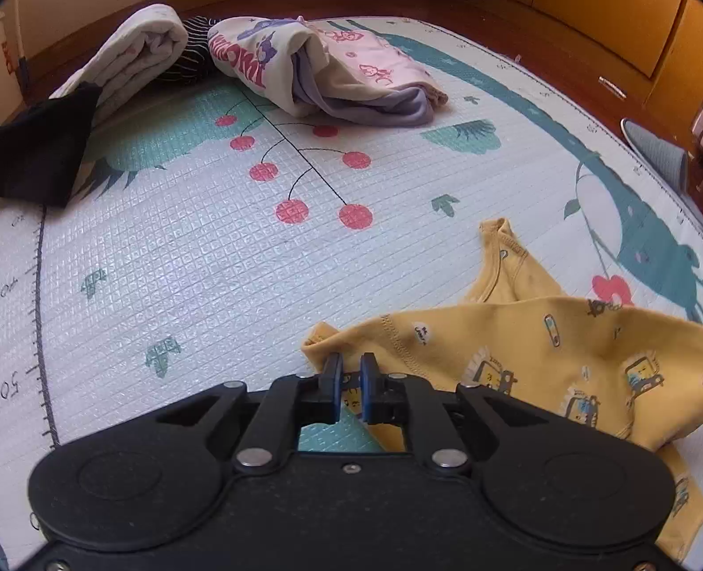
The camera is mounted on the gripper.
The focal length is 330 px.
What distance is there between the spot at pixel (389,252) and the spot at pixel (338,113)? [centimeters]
15.5
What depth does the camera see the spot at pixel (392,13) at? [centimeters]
61.7
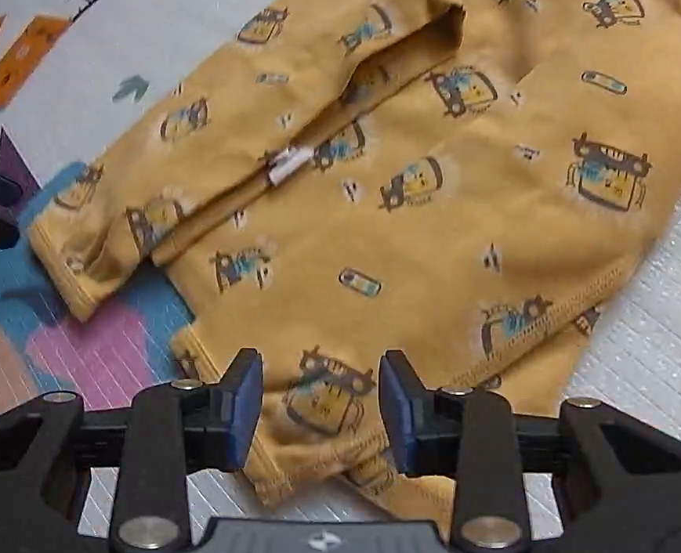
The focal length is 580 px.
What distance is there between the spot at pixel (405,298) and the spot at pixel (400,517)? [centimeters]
8.2
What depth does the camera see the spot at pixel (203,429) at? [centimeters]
9.3
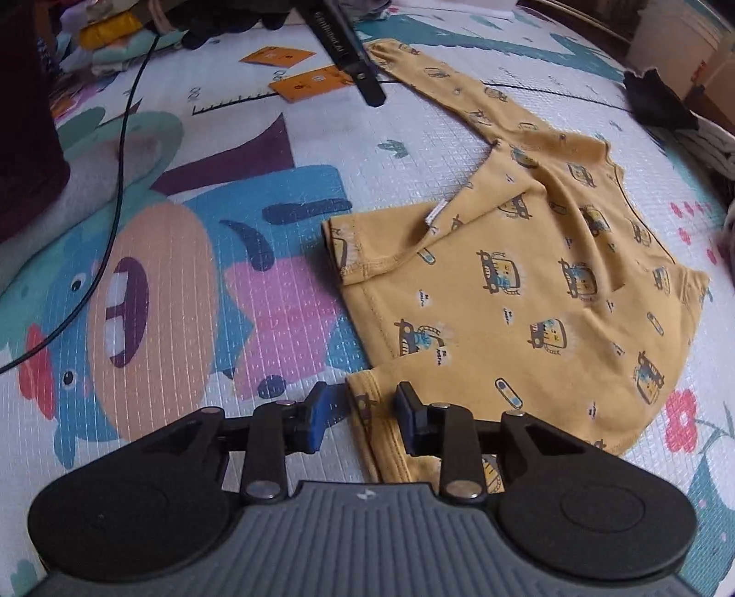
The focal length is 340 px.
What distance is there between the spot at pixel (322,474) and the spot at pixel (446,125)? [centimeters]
29.8
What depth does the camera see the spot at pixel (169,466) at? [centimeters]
5.7
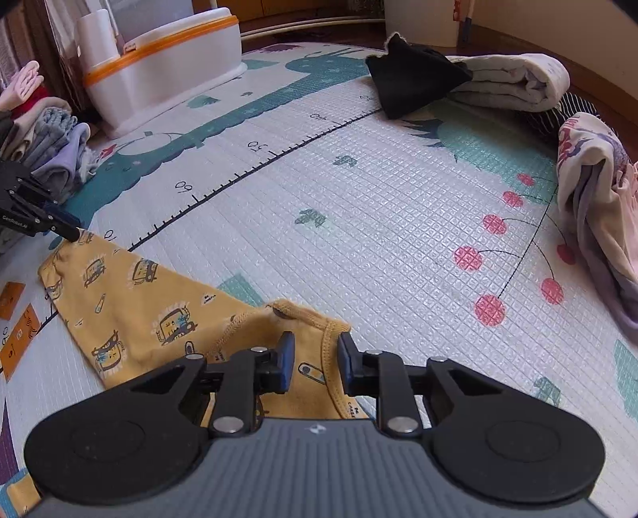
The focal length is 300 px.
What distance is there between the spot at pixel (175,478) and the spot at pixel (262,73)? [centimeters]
73.0
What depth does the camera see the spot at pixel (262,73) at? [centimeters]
57.1
